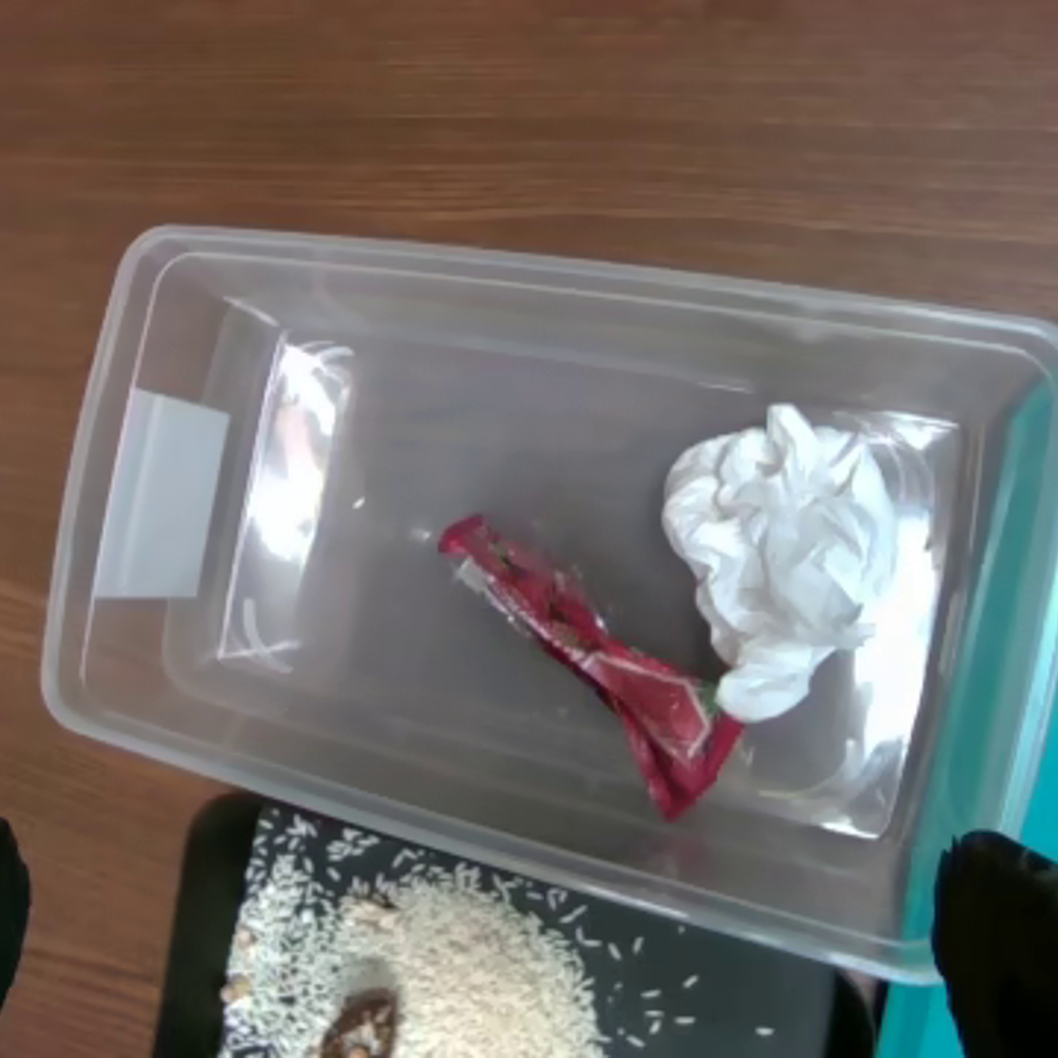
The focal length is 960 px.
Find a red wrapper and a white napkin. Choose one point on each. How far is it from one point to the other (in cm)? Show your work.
Red wrapper: at (680, 736), depth ≈ 35.4 cm
White napkin: at (780, 504), depth ≈ 32.2 cm
Gap across the image ≈ 8.9 cm
Depth gap = 35.4 − 32.2 = 3.2 cm
Straight-line distance = √(gap across the image² + depth gap²) = √(8.9² + 3.2²) = 9.5 cm
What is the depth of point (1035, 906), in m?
0.080
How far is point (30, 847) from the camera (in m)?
0.475
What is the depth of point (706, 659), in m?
0.376
